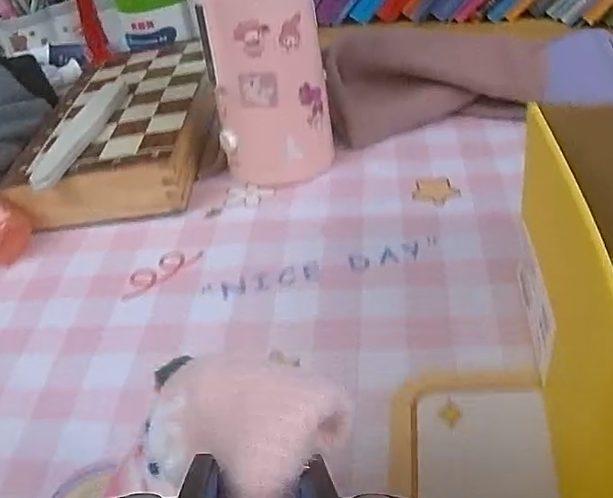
Question: Check which of the point at <297, 198> and the point at <547, 121> is farther from the camera. Use a full sentence.
Answer: Depth comparison of the point at <297, 198> and the point at <547, 121>: the farther is the point at <297, 198>.

Question: I'm wondering how far the point at <371, 257> is from the point at <509, 179>. A rough figure will do. Use a full sentence.
Answer: Between the point at <509, 179> and the point at <371, 257>, the distance is 0.14 m.

Question: Determine whether the point at <509, 179> is positioned farther from the camera than the point at <139, 360>. (Y/N)
Answer: Y.

Question: How far does the camera sit from the point at <404, 432>? A rough figure will do. Use a full sentence.
Answer: The point at <404, 432> has a depth from the camera of 0.31 m.

Question: Quick one: depth of the point at <371, 257>? A rough figure will do. Use a full sentence.
Answer: The camera sees the point at <371, 257> at a depth of 0.42 m.

Question: Compute the depth of the point at <358, 428> in camera coordinates. A rough figure will do. Use a full sentence.
Answer: Measured from the camera, the point at <358, 428> is 0.32 m away.

